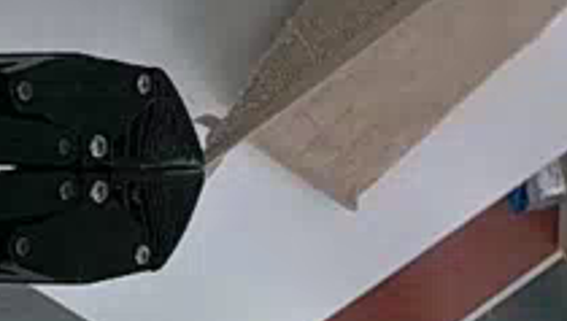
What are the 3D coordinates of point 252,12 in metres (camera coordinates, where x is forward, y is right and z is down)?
(0.348, -0.016, -0.086)

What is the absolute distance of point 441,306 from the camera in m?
2.679

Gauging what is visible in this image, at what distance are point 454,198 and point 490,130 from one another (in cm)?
8.2

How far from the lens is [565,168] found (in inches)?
84.44

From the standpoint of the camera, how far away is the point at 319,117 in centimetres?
41.8

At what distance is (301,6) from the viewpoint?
32.9 cm

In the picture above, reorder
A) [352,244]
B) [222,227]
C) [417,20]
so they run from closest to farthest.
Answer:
[417,20]
[222,227]
[352,244]

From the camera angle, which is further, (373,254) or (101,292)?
(373,254)

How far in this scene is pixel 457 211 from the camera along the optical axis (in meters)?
0.582

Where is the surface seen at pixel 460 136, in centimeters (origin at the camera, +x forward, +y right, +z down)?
(50.9, 15.9, -2.2)

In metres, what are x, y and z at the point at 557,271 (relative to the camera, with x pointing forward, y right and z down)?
(3.121, 1.557, 0.636)

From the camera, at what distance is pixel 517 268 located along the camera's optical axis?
2.826 metres

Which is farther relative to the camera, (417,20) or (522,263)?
(522,263)

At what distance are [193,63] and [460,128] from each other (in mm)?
255

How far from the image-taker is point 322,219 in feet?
1.642

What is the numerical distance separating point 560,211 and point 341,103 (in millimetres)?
2557

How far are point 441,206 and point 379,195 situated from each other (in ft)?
0.288

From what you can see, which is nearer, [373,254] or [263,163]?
[263,163]

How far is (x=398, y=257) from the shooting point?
0.588m

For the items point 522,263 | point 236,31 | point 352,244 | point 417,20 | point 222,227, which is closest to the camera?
point 236,31

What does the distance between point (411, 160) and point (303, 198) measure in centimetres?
10.2

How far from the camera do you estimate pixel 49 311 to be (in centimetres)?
160.6

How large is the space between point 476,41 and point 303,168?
0.165 m
